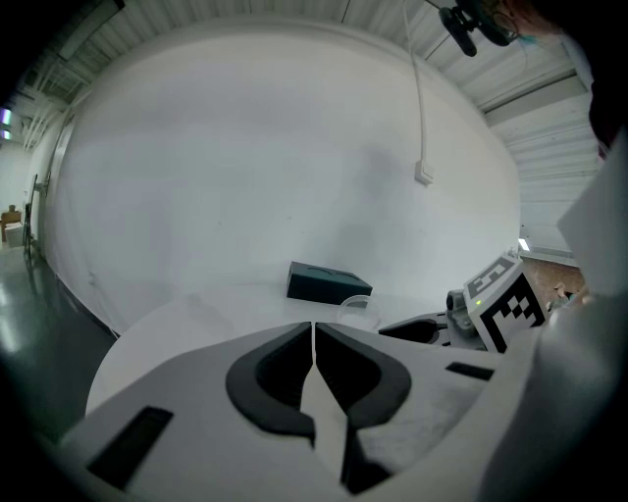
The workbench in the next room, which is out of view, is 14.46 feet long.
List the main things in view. Gripper jaws, dark box, clear round object, device with black-and-white markers, wall outlet with cable
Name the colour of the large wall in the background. White
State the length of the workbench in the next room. The workbench in the next room is 14.46 feet long.
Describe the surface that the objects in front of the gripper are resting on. A white tabletop with a curved edge
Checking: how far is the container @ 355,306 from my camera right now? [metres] Around 0.410 m
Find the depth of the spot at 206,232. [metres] Around 0.450 m
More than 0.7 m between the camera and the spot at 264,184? No
